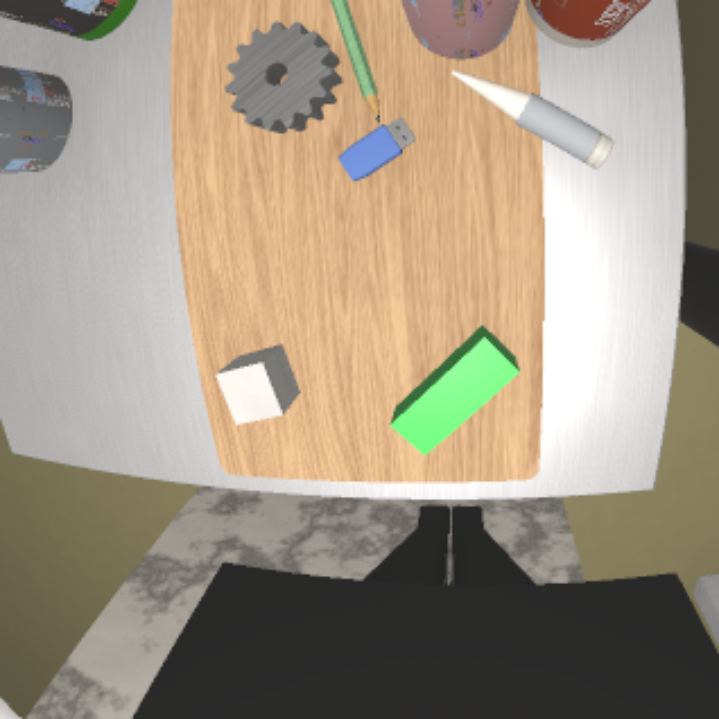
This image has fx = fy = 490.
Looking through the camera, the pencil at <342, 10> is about 20.3 cm away.
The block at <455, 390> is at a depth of 24.1 cm.
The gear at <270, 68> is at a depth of 21.1 cm.
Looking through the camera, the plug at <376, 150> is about 22.3 cm away.
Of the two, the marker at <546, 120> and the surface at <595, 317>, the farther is the surface at <595, 317>.
